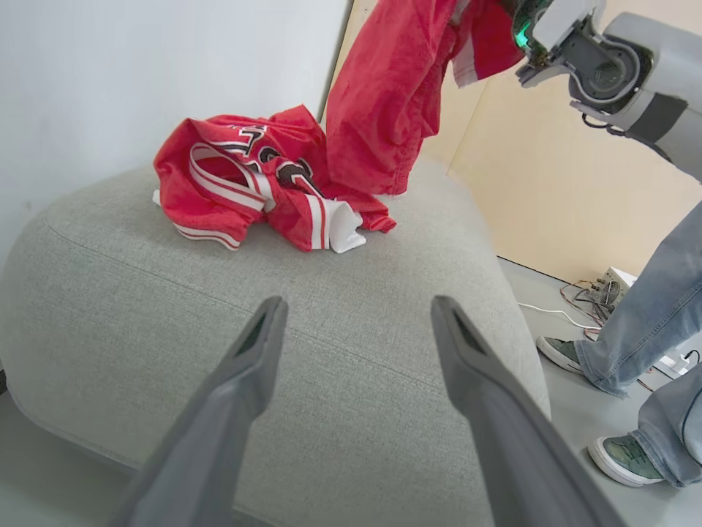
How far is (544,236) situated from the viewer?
1551 millimetres

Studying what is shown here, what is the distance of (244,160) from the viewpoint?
11.74 inches

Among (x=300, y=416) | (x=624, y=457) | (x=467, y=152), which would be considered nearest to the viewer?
(x=300, y=416)

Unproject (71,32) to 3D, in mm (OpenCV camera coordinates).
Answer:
(-325, -269, 403)

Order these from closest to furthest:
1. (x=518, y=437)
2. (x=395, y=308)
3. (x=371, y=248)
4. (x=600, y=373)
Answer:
(x=518, y=437), (x=395, y=308), (x=371, y=248), (x=600, y=373)

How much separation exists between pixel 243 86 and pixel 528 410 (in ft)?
3.03

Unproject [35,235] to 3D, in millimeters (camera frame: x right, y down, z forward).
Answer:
(-283, -26, 308)

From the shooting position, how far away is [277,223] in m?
0.35

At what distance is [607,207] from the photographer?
57.51 inches

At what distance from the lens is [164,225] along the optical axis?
32.9 centimetres

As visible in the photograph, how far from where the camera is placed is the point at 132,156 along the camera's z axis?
57.8cm

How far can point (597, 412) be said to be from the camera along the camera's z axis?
0.87 metres

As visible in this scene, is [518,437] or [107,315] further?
[107,315]

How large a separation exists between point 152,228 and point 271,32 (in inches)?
29.56

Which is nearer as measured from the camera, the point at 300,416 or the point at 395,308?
the point at 300,416

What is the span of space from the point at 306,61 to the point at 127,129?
77.3 centimetres

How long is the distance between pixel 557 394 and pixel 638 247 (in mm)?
1026

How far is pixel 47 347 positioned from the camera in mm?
306

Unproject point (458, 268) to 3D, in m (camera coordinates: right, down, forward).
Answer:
(0.129, 0.007, 0.429)

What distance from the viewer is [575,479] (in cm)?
5.1

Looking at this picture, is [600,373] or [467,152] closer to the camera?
[600,373]

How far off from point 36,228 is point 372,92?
32.0 centimetres

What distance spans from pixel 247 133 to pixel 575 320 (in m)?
1.41
